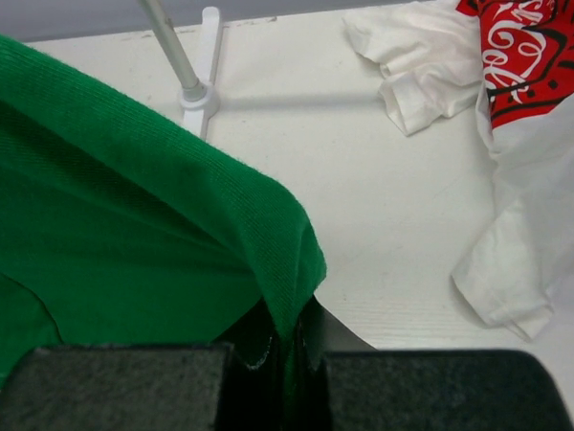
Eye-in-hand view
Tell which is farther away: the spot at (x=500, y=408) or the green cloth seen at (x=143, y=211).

the green cloth seen at (x=143, y=211)

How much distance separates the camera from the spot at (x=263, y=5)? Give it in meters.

approx. 0.650 meters

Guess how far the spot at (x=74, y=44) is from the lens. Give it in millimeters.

approx. 713 millimeters

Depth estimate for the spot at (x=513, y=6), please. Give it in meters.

approx. 0.432 meters

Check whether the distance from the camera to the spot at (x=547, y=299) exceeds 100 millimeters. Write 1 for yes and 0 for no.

1

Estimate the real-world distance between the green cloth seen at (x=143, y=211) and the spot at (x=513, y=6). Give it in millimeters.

approx. 501 millimeters

